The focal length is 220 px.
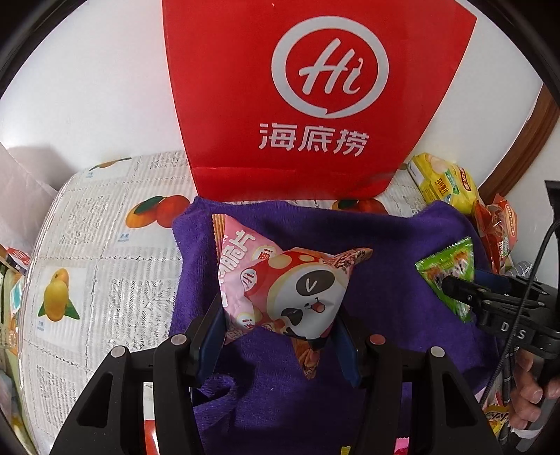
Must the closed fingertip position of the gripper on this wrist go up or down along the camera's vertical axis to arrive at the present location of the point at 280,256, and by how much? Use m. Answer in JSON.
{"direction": "up", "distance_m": 0.029}

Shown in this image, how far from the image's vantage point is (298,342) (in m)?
0.105

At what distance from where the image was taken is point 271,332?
162 millimetres

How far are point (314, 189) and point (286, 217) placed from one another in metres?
0.059

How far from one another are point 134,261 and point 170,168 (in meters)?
0.139

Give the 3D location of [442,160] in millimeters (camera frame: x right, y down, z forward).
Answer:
(276, -138, 262)

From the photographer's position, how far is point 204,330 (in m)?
0.080

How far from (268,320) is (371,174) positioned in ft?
0.615

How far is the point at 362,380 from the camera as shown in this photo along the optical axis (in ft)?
0.201

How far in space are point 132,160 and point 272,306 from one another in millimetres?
314

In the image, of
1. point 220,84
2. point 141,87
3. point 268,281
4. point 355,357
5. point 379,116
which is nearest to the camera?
point 355,357

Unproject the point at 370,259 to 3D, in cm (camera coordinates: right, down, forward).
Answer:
(9.5, 1.7, 20.5)

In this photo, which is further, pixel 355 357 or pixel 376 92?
pixel 376 92

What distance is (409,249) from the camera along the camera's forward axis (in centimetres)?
21.4

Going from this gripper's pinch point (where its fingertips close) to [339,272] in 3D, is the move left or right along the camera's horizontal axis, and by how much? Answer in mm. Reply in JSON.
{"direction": "right", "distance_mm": 27}

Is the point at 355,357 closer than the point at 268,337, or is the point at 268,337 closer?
the point at 355,357

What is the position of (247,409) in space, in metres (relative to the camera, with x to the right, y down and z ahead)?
(-0.023, 0.127, 0.128)

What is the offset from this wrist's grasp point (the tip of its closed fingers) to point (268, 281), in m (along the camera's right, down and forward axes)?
(-0.004, -0.018, -0.039)

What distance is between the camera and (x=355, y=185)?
22.0cm

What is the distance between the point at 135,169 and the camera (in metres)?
0.248

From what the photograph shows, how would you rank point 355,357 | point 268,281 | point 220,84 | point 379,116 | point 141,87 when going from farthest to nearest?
point 141,87 > point 379,116 > point 220,84 > point 268,281 > point 355,357

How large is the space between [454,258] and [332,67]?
0.684 ft

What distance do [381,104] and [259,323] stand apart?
0.579 feet

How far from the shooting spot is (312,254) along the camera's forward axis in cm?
10.1

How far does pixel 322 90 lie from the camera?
0.122 meters

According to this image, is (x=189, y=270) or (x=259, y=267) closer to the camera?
(x=259, y=267)

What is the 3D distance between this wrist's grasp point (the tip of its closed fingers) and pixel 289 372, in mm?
69
